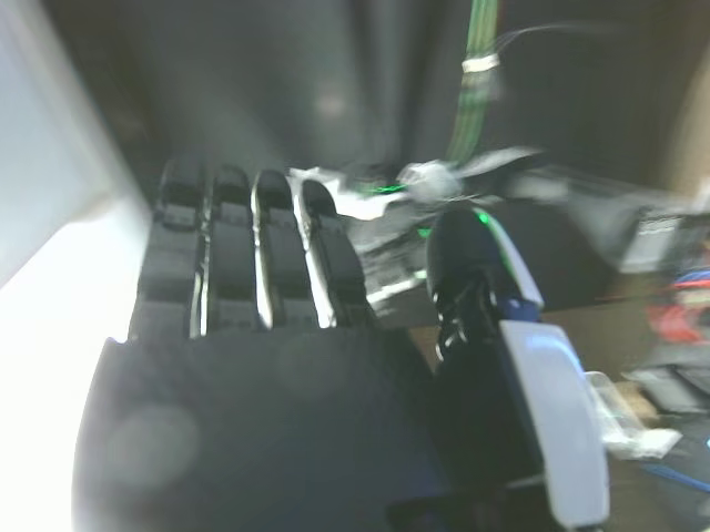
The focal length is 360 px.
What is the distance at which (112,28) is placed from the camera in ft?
2.009

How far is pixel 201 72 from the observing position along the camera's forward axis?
67.8 centimetres

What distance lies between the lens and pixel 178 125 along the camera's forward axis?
73.7cm

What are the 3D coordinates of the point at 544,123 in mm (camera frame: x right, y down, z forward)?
(433, -378, 804)

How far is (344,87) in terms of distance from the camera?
72.1cm

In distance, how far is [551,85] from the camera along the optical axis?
0.747m

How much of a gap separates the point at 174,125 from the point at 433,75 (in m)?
0.552

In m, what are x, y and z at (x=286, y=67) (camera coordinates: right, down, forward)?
(-0.139, -0.433, 0.686)

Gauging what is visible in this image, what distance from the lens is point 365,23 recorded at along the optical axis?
646 mm

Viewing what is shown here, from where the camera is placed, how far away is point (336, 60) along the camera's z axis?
2.248 feet

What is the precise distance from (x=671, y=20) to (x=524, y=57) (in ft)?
1.004

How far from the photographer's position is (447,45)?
685mm

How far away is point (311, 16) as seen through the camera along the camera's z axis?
2.074 feet

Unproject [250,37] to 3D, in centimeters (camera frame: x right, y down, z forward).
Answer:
(-20.1, -46.8, 64.7)
